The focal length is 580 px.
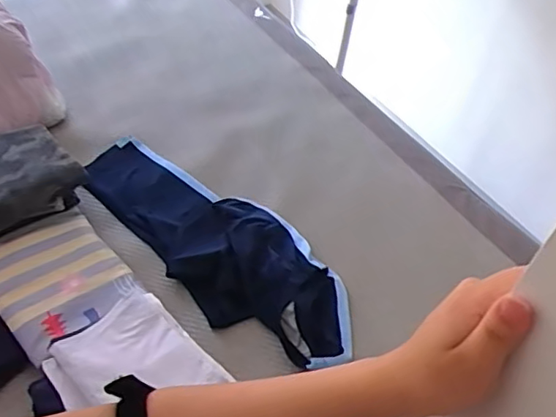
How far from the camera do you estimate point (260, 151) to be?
1.588 m

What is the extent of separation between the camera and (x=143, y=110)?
63.93 inches

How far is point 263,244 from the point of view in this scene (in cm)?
128.4

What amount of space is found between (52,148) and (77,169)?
8.8cm

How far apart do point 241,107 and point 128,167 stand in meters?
0.372

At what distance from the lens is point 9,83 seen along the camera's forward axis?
148.3cm

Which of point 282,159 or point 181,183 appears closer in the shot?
point 181,183

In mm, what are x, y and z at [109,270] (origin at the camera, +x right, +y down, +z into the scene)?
(-349, 128, 1182)

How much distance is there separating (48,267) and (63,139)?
1.665ft

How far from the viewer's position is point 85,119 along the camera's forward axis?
1.672 m

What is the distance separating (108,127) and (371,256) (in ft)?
2.747

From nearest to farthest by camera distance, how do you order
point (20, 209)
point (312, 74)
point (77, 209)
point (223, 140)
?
point (20, 209) → point (77, 209) → point (223, 140) → point (312, 74)

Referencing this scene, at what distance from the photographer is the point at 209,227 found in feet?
4.321

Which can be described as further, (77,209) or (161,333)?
(77,209)

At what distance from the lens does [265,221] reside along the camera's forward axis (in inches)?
53.28

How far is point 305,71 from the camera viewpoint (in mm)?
1799

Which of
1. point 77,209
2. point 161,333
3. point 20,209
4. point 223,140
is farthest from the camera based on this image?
point 223,140

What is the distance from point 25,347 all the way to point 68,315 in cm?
9.4

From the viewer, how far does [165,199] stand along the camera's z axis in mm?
1465

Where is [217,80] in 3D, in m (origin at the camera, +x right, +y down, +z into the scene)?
(-0.180, -0.383, 1.717)

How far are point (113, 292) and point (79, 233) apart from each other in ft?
0.669

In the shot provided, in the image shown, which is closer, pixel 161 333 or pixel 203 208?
pixel 161 333

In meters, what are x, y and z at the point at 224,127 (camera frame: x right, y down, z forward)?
(-0.147, -0.224, 1.594)
